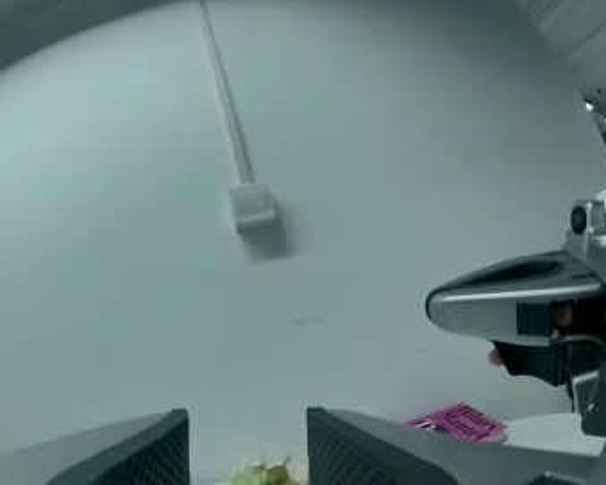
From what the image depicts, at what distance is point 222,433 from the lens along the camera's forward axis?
1.496ft

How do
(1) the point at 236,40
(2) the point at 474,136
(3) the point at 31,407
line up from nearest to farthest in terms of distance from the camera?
(3) the point at 31,407 → (1) the point at 236,40 → (2) the point at 474,136

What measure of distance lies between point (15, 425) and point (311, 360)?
769 millimetres

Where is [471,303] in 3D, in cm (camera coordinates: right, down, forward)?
(10.2, 3.3, 15.2)

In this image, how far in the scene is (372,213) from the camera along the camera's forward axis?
2.100 ft

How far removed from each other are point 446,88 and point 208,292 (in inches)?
36.89

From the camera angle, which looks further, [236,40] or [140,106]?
[236,40]

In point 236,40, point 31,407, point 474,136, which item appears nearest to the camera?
point 31,407

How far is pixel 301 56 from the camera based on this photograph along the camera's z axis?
2.350ft

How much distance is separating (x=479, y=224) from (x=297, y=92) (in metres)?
0.593

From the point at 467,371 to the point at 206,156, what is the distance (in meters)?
0.825

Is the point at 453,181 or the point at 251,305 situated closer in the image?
the point at 251,305

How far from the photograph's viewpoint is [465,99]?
81.9 centimetres

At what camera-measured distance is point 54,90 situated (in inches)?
21.77

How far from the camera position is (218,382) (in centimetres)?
48.2

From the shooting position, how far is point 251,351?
20.15 inches

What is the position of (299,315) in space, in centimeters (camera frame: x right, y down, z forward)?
(-0.5, 15.2, 55.1)

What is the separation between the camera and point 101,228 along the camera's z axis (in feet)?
1.640

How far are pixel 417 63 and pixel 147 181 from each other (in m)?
0.888

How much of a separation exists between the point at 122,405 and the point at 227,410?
23.5 centimetres

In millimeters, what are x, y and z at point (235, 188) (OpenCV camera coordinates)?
(-136, -113, 540)

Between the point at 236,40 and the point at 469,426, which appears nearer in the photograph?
the point at 469,426

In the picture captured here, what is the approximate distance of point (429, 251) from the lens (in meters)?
0.653
